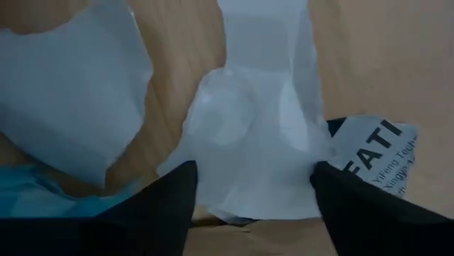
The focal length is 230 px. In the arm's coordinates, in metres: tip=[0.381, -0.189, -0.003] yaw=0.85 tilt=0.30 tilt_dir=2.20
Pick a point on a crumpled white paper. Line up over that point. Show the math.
Crumpled white paper: at (256, 121)
Spot straight below the gripper: (250, 167)
Gap right in the image ≈ 0.001 m
Gap up in the image ≈ 0.023 m
Image right, in the arm's axes = (cos(yaw), sin(yaw)) = (cos(0.85), sin(0.85)) = (0.660, 0.751)
Image up, in the arm's axes = (-sin(yaw), cos(yaw)) = (-0.751, 0.660)
Move = gap right × image right + gap up × image up = 0.001 × (0.660, 0.751) + 0.023 × (-0.751, 0.660) = (-0.017, 0.016) m
Goal = tip + move = (0.381, -0.189) + (-0.017, 0.016) = (0.364, -0.173) m
Length of the move = √((-0.017)² + 0.016²) = 0.023 m
Lined up already (within 0.02 m)? 0.023 ≥ 0.02, so no
